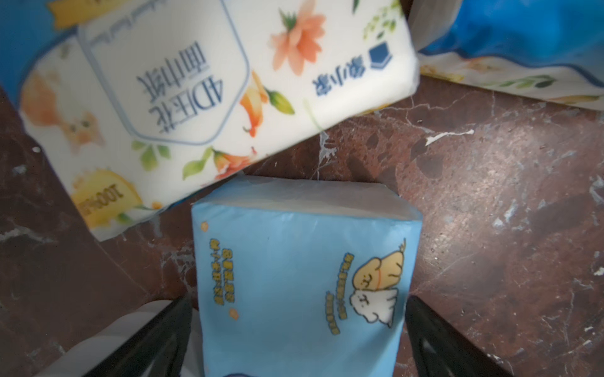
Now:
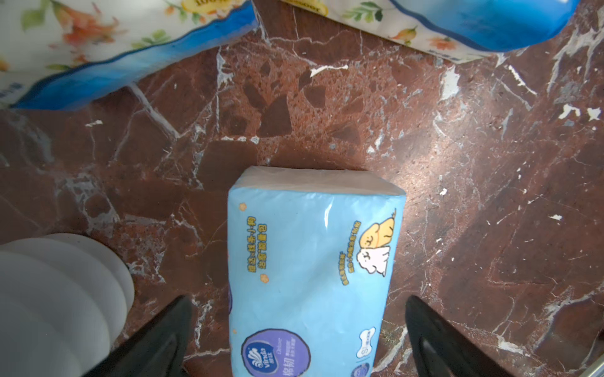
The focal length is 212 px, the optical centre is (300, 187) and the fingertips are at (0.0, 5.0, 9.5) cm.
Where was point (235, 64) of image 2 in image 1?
[339, 138]
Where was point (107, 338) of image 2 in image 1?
out of view
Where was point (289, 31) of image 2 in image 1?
[403, 99]
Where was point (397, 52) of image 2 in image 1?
[542, 110]
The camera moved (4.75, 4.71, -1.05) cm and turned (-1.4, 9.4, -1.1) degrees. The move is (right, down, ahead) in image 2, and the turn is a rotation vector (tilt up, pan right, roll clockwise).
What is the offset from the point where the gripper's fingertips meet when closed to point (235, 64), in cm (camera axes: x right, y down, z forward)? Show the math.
Same point in image 1: (339, 138)
Lens distortion: small
With the camera's turn undone = (339, 138) rotated by (1.4, -9.4, 1.1) degrees = (305, 134)
Disparity in x = 305 - 235 = 70 px
Pixels from centre = 305 - 300 = 5 px
Depth = (focal length * move right - pixels from centre * move ahead) / disparity = (212 * 4.75 - 5 * (-1.05)) / 70 = (1007 - (-5.25)) / 70 = 1012.25 / 70 = 14.5 cm
Right of the camera ≈ -4.5 cm
Down from the camera ≈ -7.9 cm
From the fingertips = (right, down, depth) - fingertips = (-4.5, -7.9, 14.5) - (0.0, 5.0, 9.5) = (-4.5, -12.9, 5.0) cm
If I closed now, would that point be between the fingertips? no
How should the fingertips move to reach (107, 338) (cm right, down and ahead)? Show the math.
Same point in image 1: out of view, so can't triangulate
Estimated depth ≈ 14.3 cm
Right of the camera ≈ -13.1 cm
Down from the camera ≈ 9.6 cm
From the fingertips = (right, down, depth) - fingertips = (-13.1, 9.6, 14.3) - (0.0, 5.0, 9.5) = (-13.1, 4.6, 4.8) cm
If I closed now, would that point be between the fingertips? no
